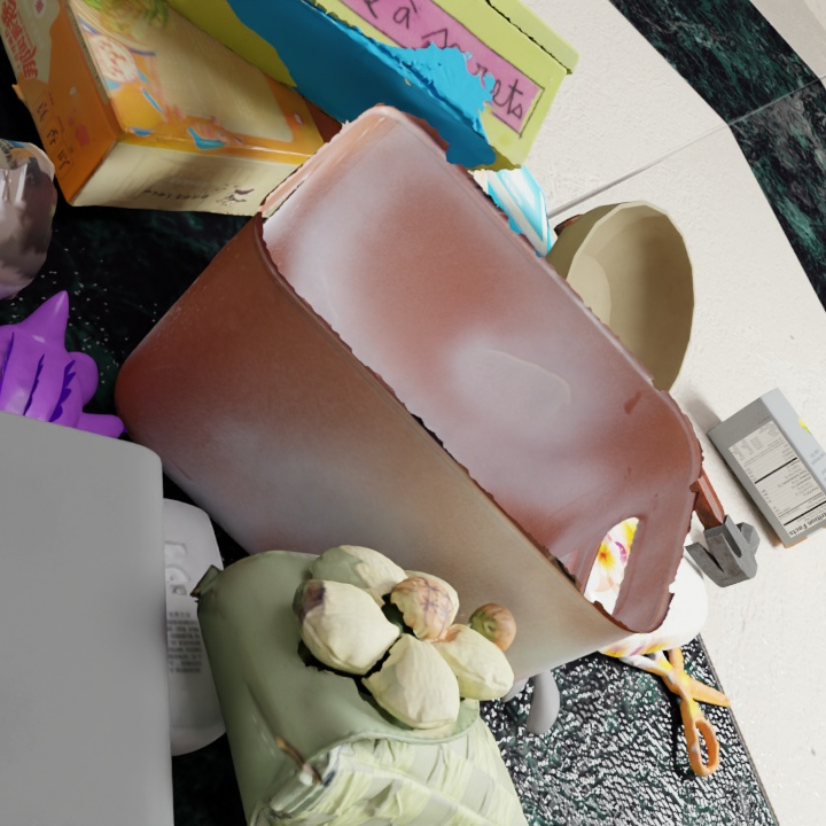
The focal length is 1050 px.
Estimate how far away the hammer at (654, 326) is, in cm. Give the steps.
Opposite edges: (588, 213), (757, 570)
Physical size parallel to the image plane ≈ 29.4 cm
Size in pixels = sqrt((757 - 588)^2 + (570 - 213)^2) = 395 px
Depth = focal length * physical size / size in pixels = 1050 * 29.4 / 395 = 78.2 cm
